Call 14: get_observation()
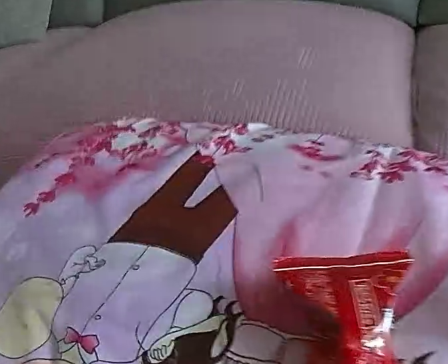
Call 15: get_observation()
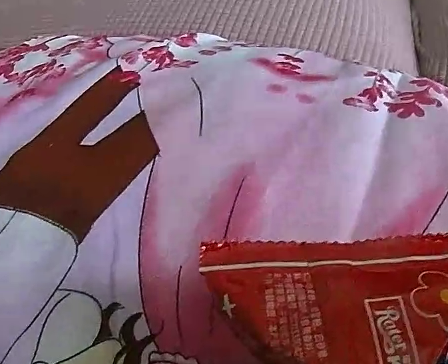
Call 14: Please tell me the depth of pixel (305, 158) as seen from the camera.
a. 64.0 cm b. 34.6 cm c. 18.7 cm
b
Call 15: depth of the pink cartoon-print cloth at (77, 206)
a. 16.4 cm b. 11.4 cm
a
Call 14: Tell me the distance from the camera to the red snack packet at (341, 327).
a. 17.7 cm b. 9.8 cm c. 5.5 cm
a
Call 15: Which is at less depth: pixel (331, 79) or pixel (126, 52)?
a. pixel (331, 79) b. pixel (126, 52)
a
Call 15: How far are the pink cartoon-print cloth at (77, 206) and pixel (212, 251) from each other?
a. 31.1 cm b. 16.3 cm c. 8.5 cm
c
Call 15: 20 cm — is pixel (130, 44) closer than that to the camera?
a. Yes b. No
b
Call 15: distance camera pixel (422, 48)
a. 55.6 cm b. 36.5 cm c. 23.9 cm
b
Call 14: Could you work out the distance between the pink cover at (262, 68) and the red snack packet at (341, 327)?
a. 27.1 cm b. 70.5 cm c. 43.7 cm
c
